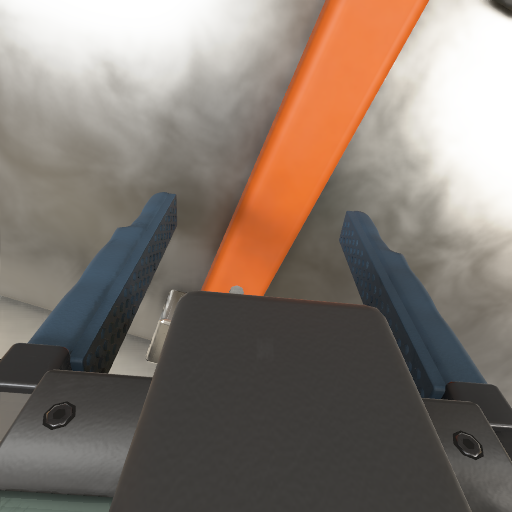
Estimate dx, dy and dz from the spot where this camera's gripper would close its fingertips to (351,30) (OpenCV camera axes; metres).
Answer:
(0.044, -0.090, -0.003)

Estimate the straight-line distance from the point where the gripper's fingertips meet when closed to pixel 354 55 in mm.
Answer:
93

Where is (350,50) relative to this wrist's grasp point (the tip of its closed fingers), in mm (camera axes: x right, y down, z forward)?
(44, -83, 2)

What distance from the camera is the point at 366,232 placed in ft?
0.477

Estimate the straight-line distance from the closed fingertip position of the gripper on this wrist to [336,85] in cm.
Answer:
8.1

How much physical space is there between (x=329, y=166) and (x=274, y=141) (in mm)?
35

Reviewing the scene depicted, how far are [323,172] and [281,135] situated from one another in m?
0.033

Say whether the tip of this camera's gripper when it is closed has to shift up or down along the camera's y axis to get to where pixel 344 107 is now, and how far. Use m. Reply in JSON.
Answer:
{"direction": "up", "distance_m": 0.061}

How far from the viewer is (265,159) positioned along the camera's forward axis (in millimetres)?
201

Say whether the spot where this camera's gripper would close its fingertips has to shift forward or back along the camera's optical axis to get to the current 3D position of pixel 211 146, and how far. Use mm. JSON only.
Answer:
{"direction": "forward", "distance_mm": 67}

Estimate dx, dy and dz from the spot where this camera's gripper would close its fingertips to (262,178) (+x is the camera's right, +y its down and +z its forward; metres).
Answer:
(0.002, -0.028, 0.038)

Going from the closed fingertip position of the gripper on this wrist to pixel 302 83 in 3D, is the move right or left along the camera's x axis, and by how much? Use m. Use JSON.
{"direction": "right", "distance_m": 0.022}

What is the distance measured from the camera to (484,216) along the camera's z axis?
0.848 ft

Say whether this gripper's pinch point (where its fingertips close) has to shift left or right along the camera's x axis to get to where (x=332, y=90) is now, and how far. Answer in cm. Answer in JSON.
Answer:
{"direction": "right", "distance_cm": 3.8}

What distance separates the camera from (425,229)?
0.265 meters

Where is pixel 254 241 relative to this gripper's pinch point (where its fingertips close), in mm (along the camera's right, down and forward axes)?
(-3, 9, 60)

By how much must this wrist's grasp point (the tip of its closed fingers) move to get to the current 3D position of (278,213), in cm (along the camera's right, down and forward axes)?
(1.2, -0.8, 4.9)

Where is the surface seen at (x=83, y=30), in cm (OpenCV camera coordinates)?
(-10.1, -13.2, 20.1)

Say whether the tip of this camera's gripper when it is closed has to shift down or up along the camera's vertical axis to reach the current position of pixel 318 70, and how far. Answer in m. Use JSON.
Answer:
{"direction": "up", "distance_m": 0.075}

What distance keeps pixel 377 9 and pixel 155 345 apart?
25.0cm
